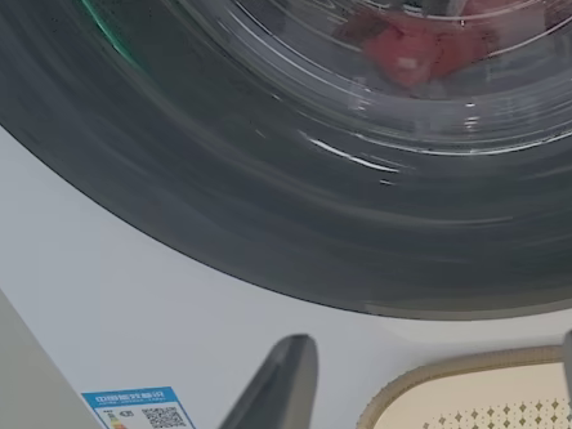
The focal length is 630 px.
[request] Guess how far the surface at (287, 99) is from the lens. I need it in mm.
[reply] 344 millimeters
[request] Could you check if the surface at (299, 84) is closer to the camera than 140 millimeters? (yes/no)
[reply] No
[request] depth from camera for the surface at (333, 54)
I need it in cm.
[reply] 34.6 centimeters
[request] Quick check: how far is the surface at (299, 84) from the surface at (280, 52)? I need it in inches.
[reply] 0.7 inches
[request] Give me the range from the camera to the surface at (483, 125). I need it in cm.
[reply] 33.2 centimeters
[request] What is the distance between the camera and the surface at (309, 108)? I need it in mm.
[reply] 346 millimeters
